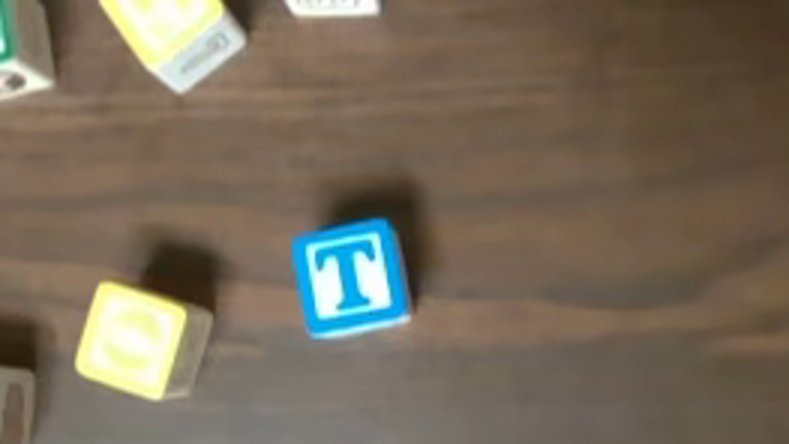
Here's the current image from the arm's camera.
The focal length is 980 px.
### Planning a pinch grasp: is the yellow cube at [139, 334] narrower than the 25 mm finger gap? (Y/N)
N

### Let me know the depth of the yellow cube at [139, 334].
It's roughly 29.9 cm from the lens.

